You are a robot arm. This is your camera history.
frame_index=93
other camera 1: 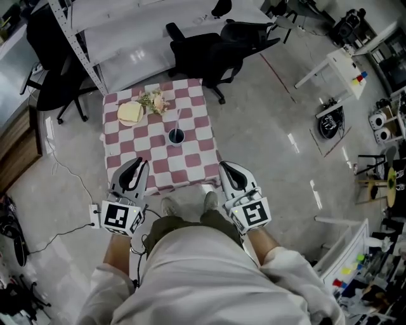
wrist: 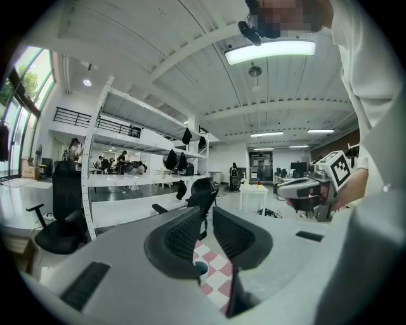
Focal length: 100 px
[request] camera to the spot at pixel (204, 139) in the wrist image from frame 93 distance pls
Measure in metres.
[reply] about 1.79 metres
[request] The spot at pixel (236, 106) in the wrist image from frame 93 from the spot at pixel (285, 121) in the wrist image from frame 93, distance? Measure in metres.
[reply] about 2.05 metres
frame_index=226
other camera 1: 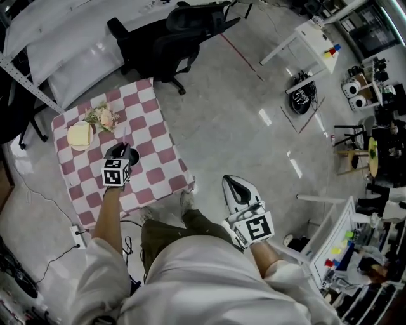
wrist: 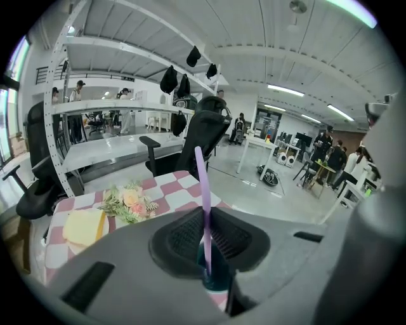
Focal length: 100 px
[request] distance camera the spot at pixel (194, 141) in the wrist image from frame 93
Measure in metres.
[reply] about 2.24 metres
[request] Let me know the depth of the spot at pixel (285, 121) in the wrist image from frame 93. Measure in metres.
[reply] about 2.66 metres
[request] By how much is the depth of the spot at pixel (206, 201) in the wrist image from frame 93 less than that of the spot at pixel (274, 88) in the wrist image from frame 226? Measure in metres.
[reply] 1.15 metres
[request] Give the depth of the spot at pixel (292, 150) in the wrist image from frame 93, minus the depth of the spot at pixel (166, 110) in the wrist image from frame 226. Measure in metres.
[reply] 3.89 metres
